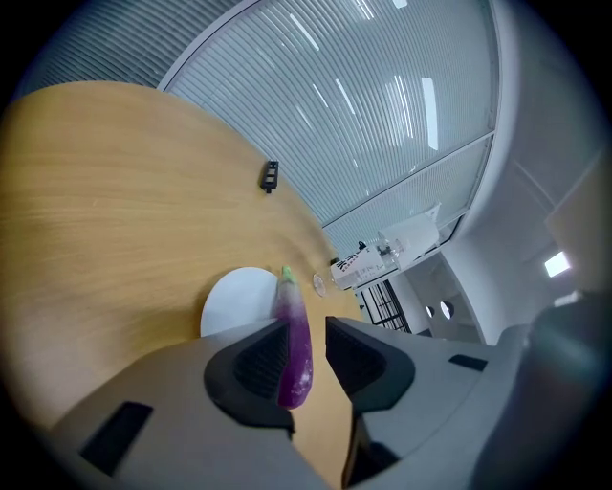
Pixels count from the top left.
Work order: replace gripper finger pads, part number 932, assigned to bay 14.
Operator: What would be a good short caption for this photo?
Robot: Robot gripper above a wooden table
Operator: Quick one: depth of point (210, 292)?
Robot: Somewhere near 4.6 inches.
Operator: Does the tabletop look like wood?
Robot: Yes, it does.
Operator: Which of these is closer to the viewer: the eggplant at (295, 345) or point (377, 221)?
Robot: The eggplant at (295, 345) is nearer.
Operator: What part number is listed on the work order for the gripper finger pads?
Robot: The part number listed is 932.
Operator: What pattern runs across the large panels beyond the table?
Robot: Thin parallel stripes
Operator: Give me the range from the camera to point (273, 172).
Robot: About 16.0 inches from the camera.
